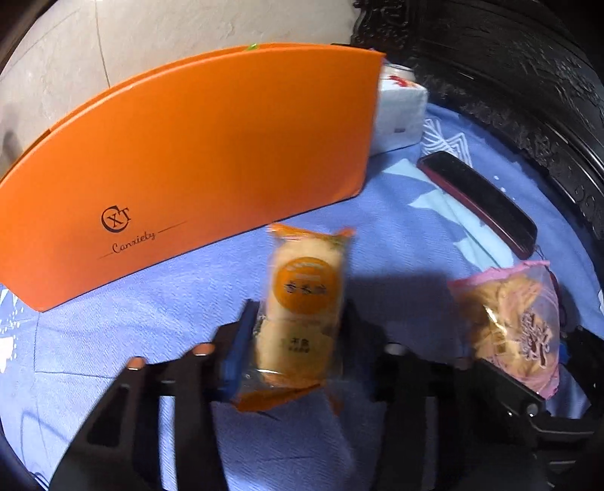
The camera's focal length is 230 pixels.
Estimate how far from the lens the spot at pixel (151, 302) is. Answer in a sentence.

Measured from the camera, the spot at pixel (151, 302) is 0.129 meters away.

Find the depth of the spot at pixel (334, 363). Answer in a sentence.

From the viewpoint of this photo, the spot at pixel (334, 363) is 0.096 meters away.

Need to know the nearer one: the spot at pixel (333, 305) or the spot at pixel (399, 272). Answer in a sentence.

Of the spot at pixel (333, 305) and the spot at pixel (399, 272), nearest the camera position is the spot at pixel (333, 305).

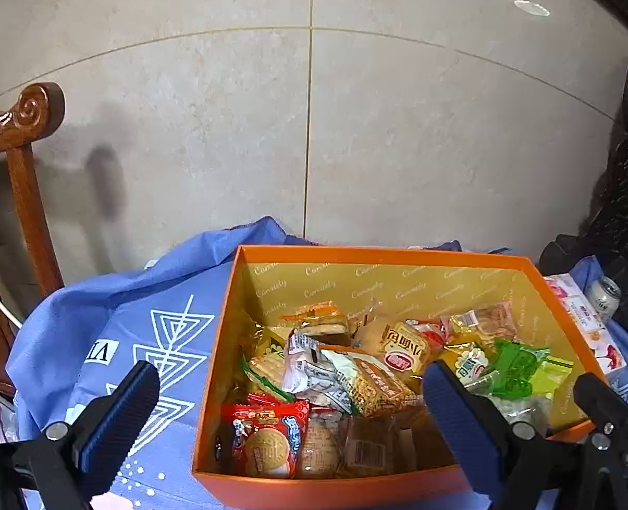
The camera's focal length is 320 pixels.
Estimate how far from the lens the spot at pixel (85, 288) is. Answer in a sentence.

Measured from the camera, the spot at pixel (85, 288) is 0.314 meters away.

Find the depth of the spot at pixel (46, 134). Answer in a sentence.

From the viewpoint of this photo, the spot at pixel (46, 134) is 0.221 meters away.

Need to know the nearer one: the spot at pixel (79, 305) or the spot at pixel (145, 453). Answer in a sentence.

Of the spot at pixel (79, 305) and the spot at pixel (145, 453), nearest the camera position is the spot at pixel (145, 453).

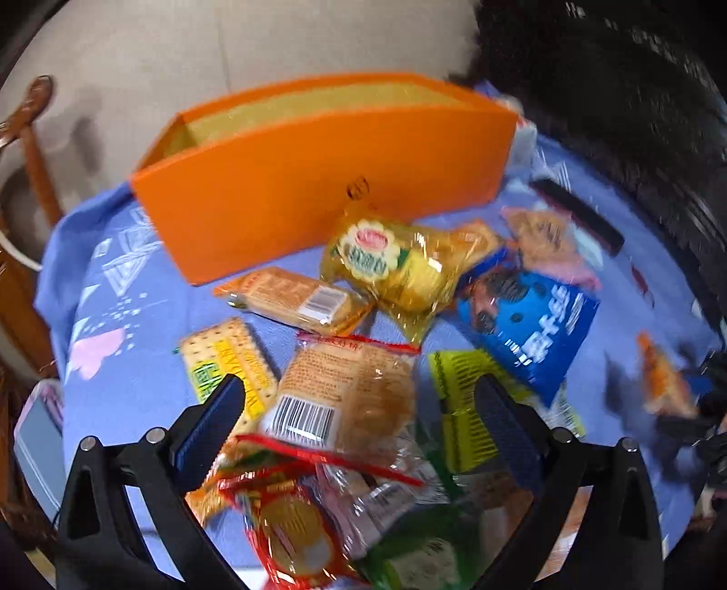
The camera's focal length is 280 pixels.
Estimate how far from the lens the spot at pixel (454, 420) is. Answer in a sentence.

Measured from the camera, the spot at pixel (454, 420) is 0.150 meters away.

Find the depth of the spot at pixel (301, 68). Answer in a sentence.

From the viewpoint of this photo, the spot at pixel (301, 68) is 0.354 meters away.

Need to know the nearer one: the spot at pixel (289, 355) or the spot at pixel (465, 467). Answer in a sentence.

Of the spot at pixel (289, 355) and the spot at pixel (465, 467), nearest the camera position is the spot at pixel (465, 467).

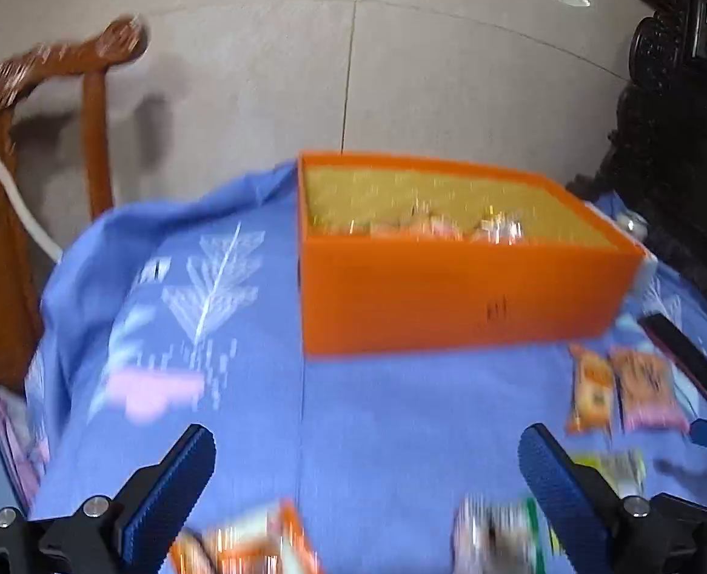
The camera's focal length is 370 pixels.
Estimate how far from the lens the spot at pixel (404, 474) is. Answer in a sentence.

Measured from the camera, the spot at pixel (404, 474) is 0.225 meters away.

Find the depth of the spot at pixel (519, 549). Answer in a sentence.

From the viewpoint of this photo, the spot at pixel (519, 549) is 0.161 meters away.

Need to know the nearer one: the spot at pixel (234, 440) or the spot at pixel (210, 25). Answer in a sentence.

Of the spot at pixel (234, 440) and the spot at pixel (210, 25), nearest the camera position is the spot at pixel (234, 440).

